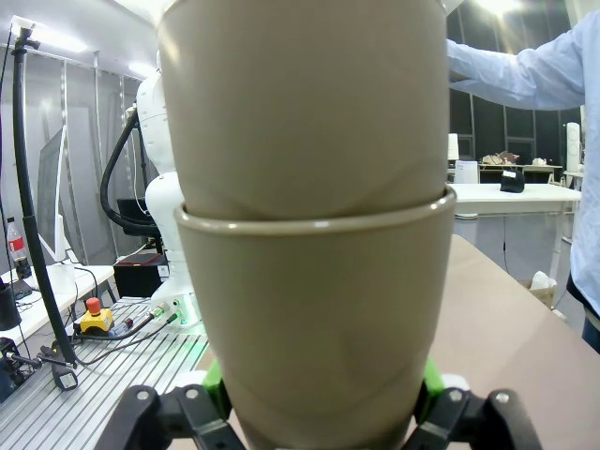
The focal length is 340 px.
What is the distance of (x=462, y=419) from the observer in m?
0.081

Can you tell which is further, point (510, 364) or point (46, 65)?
point (46, 65)

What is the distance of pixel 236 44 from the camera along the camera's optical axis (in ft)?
0.172

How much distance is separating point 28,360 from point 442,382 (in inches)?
29.80

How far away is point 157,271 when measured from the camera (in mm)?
2141

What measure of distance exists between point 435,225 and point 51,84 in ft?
13.813

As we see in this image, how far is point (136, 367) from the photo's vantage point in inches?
26.24

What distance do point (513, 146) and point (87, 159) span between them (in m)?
6.856

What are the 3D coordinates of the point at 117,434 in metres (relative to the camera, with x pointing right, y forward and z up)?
(-0.046, 0.066, -0.050)

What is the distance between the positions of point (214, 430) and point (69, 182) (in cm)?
414.8

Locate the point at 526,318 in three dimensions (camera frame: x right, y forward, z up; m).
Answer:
(0.390, 0.476, -0.140)

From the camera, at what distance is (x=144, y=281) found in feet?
7.080

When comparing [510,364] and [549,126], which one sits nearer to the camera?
[510,364]

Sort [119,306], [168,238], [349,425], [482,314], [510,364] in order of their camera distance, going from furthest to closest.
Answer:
[119,306] > [168,238] > [482,314] > [510,364] > [349,425]

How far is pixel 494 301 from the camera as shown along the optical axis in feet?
1.817

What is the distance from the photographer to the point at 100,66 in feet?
11.677

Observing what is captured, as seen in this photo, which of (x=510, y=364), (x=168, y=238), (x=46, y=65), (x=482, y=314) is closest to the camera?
(x=510, y=364)

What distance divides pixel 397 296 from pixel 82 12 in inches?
141.72

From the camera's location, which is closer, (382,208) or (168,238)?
(382,208)

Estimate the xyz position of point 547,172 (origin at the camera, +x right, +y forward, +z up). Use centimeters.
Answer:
(463.5, 503.4, 121.4)

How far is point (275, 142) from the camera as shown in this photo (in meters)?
0.058

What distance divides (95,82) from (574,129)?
7.430 meters

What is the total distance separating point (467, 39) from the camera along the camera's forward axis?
15.134 feet
